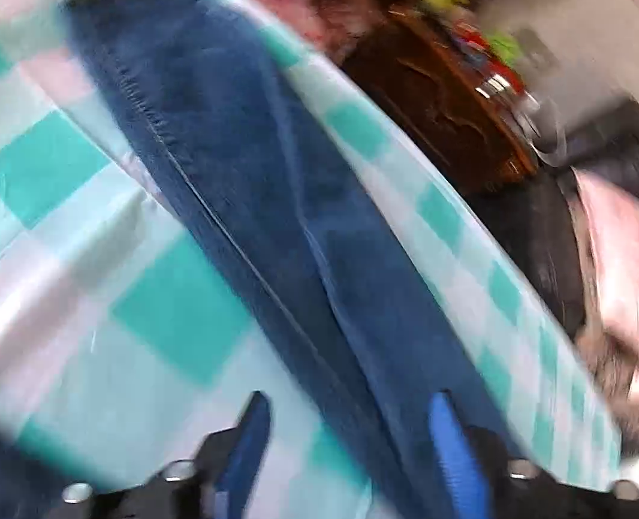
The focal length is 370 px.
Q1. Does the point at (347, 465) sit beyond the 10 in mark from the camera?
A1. No

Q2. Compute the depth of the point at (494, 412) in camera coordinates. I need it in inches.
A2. 10

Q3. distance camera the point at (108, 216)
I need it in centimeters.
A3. 16

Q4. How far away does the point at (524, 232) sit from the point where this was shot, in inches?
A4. 30

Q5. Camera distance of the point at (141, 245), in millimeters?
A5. 166

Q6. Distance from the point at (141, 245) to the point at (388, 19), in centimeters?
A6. 86

